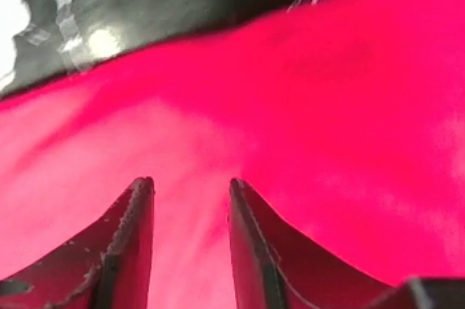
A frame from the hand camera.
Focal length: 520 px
The depth of the red cloth near (420,118) is 15.8 centimetres.
The side of the gripper that the red cloth near (420,118) is on is the right.
